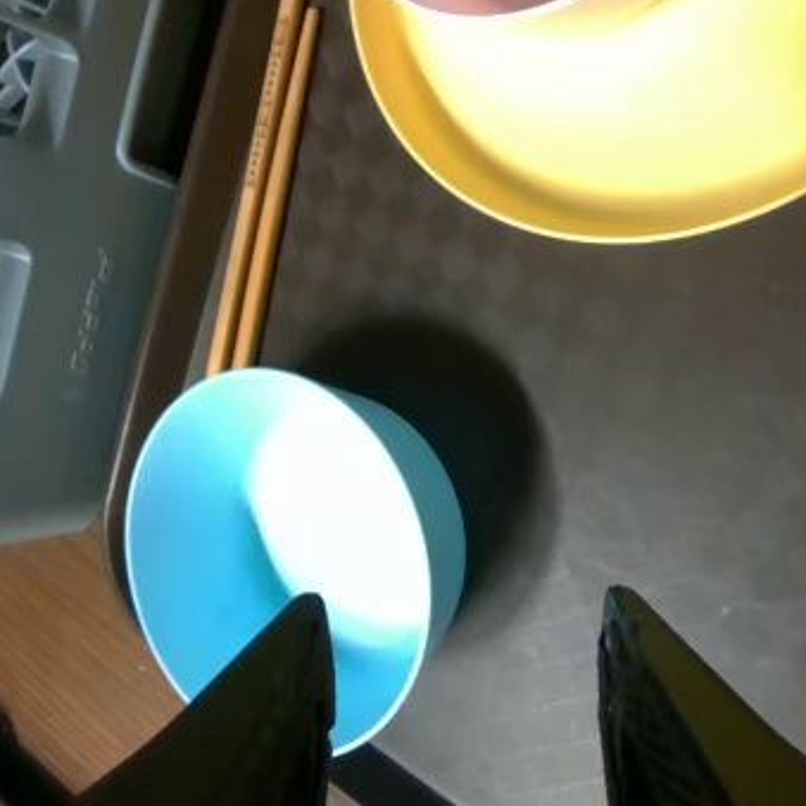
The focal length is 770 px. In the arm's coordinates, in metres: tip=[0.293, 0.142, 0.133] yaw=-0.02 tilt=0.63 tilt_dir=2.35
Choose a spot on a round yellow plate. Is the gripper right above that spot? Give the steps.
Round yellow plate: pixel (638, 129)
Spot straight below the gripper: (681, 493)
Gap right in the image: about -0.011 m
Gap up in the image: about 0.105 m
Image right, in the arm's axes = (cos(yaw), sin(yaw)) = (cos(-0.02), sin(-0.02)) = (1.000, -0.020)
Image up, in the arm's axes = (-sin(yaw), cos(yaw)) = (0.020, 1.000)
Move = gap right * image right + gap up * image up = -0.011 * (1.000, -0.020) + 0.105 * (0.020, 1.000) = (-0.009, 0.105) m
Goal = tip + move = (0.293, 0.142) + (-0.009, 0.105) = (0.284, 0.247) m
Length of the move = sqrt((-0.009)^2 + 0.105^2) = 0.105 m
Lined up (within 0.02 m)? 0.105 >= 0.02, so no
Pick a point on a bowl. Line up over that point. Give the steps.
Bowl: pixel (291, 493)
Spot straight below the gripper: (681, 493)
Gap right in the image: about -0.139 m
Gap up in the image: about -0.011 m
Image right, in the arm's axes = (cos(yaw), sin(yaw)) = (cos(-0.02), sin(-0.02)) = (1.000, -0.020)
Image up, in the arm's axes = (-sin(yaw), cos(yaw)) = (0.020, 1.000)
Move = gap right * image right + gap up * image up = -0.139 * (1.000, -0.020) + (-0.011) * (0.020, 1.000) = (-0.139, -0.008) m
Goal = tip + move = (0.293, 0.142) + (-0.139, -0.008) = (0.154, 0.134) m
Length of the move = sqrt((-0.139)^2 + (-0.008)^2) = 0.139 m
Already lined up (within 0.02 m)? 0.139 >= 0.02, so no
